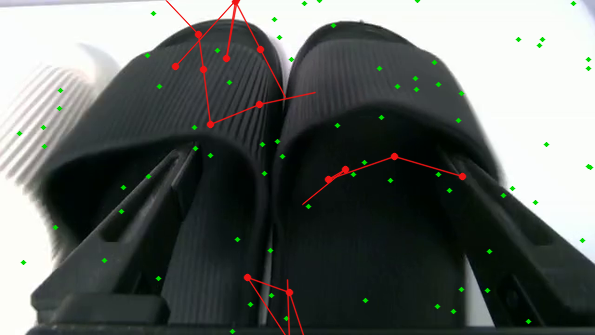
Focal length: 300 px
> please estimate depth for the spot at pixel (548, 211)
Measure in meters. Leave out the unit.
0.183
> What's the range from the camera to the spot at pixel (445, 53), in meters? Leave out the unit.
0.182
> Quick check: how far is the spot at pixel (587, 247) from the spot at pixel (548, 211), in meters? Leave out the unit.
0.025
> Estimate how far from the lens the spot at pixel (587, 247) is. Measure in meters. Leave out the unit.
0.171
